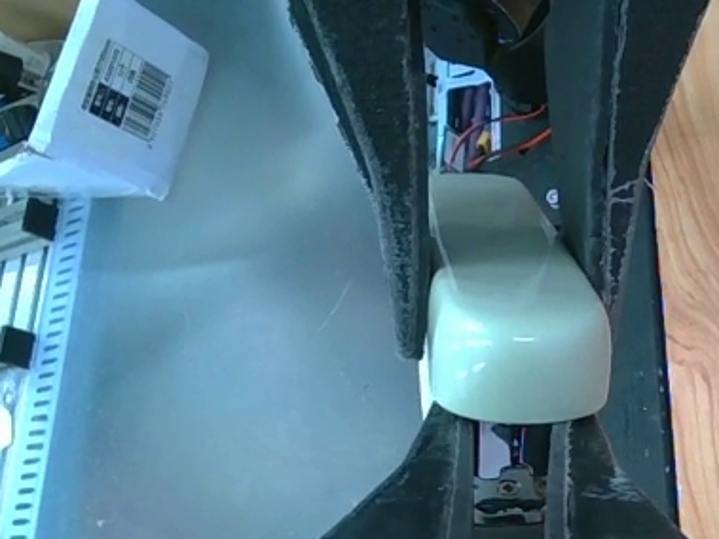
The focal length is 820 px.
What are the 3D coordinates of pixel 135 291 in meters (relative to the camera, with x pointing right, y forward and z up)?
(-0.162, 0.644, -0.017)

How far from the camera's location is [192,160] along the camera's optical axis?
2.146 feet

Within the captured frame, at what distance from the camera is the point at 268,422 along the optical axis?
1.689ft

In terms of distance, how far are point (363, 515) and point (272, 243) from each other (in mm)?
482

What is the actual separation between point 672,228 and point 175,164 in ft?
1.309

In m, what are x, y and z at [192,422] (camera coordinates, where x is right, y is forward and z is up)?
(-0.107, 0.558, -0.101)

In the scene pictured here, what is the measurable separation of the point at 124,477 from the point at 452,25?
386 millimetres

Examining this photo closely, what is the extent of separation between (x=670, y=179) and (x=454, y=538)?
1.165 feet

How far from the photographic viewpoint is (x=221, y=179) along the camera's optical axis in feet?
2.050

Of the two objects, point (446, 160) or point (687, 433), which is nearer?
point (687, 433)

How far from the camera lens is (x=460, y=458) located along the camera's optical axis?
107 millimetres

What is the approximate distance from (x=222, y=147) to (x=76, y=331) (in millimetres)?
185

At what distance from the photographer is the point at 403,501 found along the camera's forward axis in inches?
3.65

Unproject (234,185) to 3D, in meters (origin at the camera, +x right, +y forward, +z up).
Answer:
(-0.086, 0.612, 0.059)

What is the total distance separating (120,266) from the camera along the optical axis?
0.667 m

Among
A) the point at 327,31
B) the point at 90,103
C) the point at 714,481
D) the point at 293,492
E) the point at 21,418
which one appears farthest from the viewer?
the point at 21,418

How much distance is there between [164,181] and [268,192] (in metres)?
0.103

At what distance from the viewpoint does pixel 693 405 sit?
0.351 m

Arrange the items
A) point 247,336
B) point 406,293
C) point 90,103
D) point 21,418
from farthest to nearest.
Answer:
point 21,418
point 90,103
point 247,336
point 406,293

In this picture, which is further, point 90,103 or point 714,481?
point 90,103

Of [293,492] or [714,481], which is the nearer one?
[714,481]

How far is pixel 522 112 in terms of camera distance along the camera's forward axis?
1.490 ft

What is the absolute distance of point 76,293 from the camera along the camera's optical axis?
69.1cm
